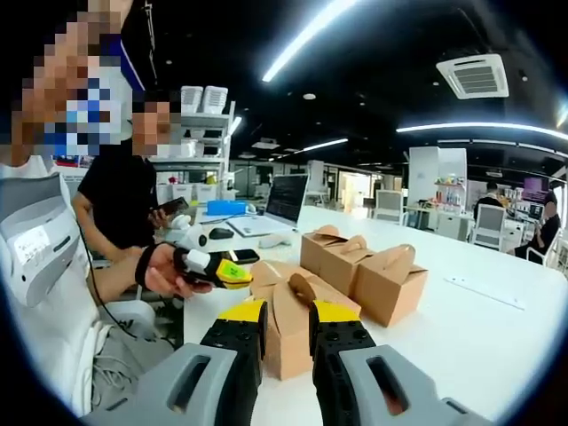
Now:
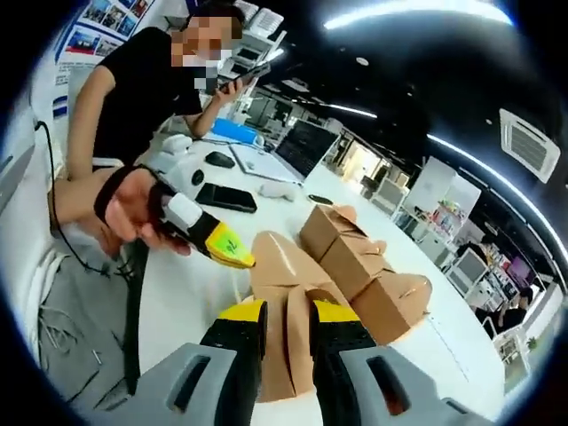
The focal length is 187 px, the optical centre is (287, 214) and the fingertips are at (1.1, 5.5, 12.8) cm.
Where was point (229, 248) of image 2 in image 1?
[232, 273]
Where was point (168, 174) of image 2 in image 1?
[181, 241]
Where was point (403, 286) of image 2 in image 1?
[384, 259]
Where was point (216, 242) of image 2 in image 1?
[222, 271]
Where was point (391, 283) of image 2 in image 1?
[374, 261]
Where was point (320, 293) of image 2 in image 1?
[306, 286]
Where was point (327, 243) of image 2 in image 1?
[318, 260]
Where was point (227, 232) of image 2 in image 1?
[230, 264]
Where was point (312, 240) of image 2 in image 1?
[309, 264]
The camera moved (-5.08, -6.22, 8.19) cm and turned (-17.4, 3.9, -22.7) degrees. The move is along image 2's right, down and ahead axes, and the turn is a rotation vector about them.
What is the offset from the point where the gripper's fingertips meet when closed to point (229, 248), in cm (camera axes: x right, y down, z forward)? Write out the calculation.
Match in image 1: (232, 273)
Lens distortion: small
With the camera's turn undone = (232, 273) rotated by (17.4, -3.9, 22.7) degrees = (212, 189)
Shift in y = 189 - 248 = -59 px
Pixels from centre = 189 - 214 = -25 px
Depth = (focal length * move down - pixels from centre * move ahead) / shift = (187 * (-6.22) - (-25) * 8.19) / (-59) = (-1163.14 - (-204.75)) / (-59) = -958.39 / (-59) = 16.2 cm
Right of the camera ≈ -5.3 cm
Down from the camera ≈ 3.1 cm
From the fingertips = (right, down, depth) - fingertips = (-5.3, 3.1, 16.2) - (1.1, 5.5, 12.8) = (-6.4, -2.4, 3.4) cm
Would the fingertips close on that exact spot? no
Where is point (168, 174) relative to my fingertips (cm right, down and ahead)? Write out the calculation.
Match in image 1: (181, 241)
Lens distortion: too large to triangulate
Depth by eye ≈ 16.7 cm
Right of the camera ≈ -12.7 cm
Down from the camera ≈ -4.3 cm
From the fingertips = (right, down, depth) - fingertips = (-12.7, -4.3, 16.7) - (1.1, 5.5, 12.8) = (-13.8, -9.8, 3.9) cm
Would the fingertips close on that exact spot? no
